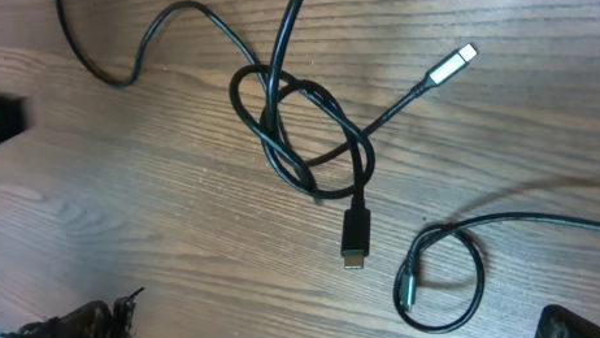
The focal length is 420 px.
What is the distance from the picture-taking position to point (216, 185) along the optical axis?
1.180 ft

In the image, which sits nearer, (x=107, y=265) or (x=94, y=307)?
(x=94, y=307)

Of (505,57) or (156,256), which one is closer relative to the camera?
(505,57)

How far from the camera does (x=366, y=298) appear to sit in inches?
12.48

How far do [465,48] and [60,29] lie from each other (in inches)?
14.15

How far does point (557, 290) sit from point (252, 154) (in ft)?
0.750

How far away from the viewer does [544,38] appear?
0.690ft

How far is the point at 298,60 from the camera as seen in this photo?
28.7 cm

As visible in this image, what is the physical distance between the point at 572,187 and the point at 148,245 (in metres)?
0.371

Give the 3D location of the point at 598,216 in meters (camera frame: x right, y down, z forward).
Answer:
(0.167, 0.026, 0.221)

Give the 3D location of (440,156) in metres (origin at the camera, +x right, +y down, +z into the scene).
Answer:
(0.088, -0.008, 0.257)

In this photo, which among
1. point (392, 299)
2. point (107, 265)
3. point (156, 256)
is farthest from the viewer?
point (107, 265)

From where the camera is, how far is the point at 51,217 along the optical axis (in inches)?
19.90

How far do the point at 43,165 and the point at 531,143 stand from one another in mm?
482

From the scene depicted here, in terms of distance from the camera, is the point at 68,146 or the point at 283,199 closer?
the point at 283,199

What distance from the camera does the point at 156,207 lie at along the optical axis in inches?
16.02

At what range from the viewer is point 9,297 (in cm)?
62.5

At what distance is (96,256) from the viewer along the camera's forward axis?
1.583ft

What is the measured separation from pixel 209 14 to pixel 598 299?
312 mm

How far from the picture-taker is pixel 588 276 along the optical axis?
9.15 inches

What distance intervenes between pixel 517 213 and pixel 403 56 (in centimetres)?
11.6

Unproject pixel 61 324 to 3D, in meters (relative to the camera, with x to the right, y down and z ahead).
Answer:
(-0.043, 0.028, 0.080)

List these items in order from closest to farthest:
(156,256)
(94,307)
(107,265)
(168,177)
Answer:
(94,307) < (168,177) < (156,256) < (107,265)
